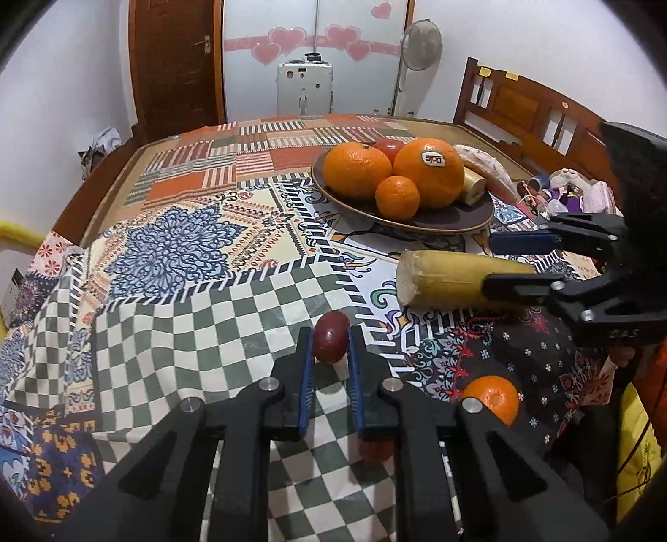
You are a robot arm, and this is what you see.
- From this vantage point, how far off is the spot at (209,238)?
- 20.6 centimetres.
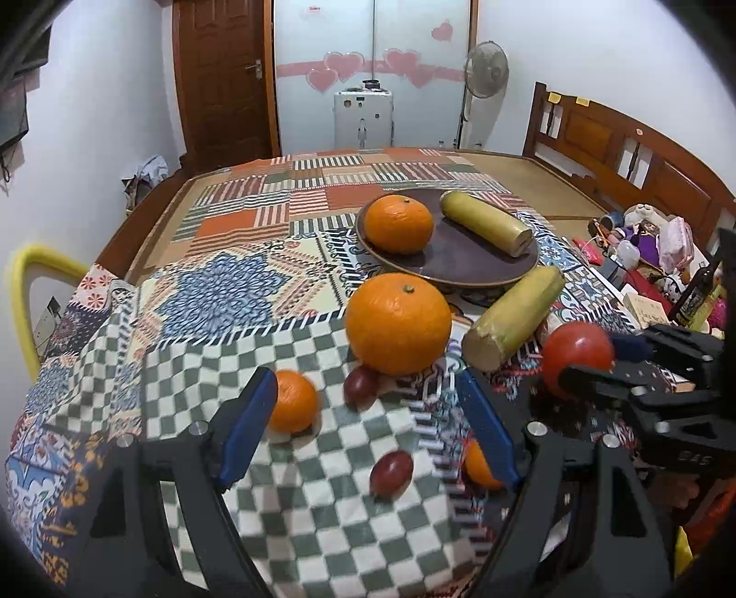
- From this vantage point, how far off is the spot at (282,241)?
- 30.4 centimetres.
